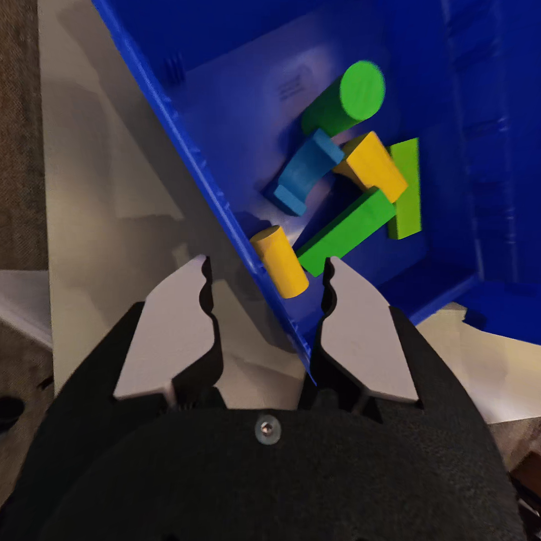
the spot at pixel (73, 365) camera range: 20 cm
the spot at pixel (95, 14) camera range: 14 cm
the spot at pixel (297, 32) camera range: 17 cm
the spot at pixel (83, 266) camera range: 18 cm
the spot at pixel (415, 361) camera range: 7 cm
the spot at pixel (58, 232) camera range: 17 cm
